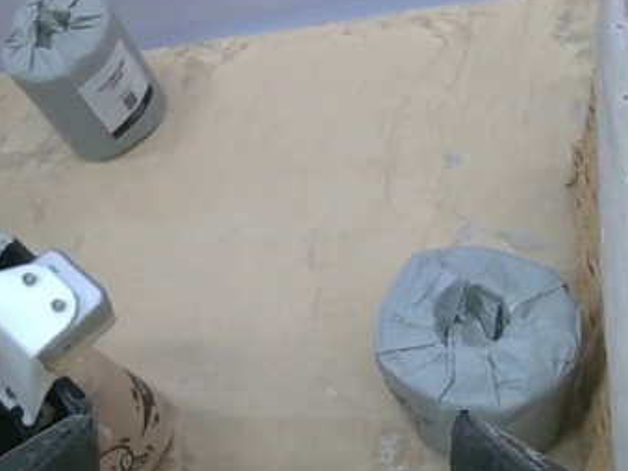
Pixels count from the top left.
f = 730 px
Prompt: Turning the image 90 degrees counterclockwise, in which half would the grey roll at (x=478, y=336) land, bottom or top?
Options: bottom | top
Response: top

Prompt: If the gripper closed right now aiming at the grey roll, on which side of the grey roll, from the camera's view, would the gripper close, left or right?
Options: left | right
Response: left

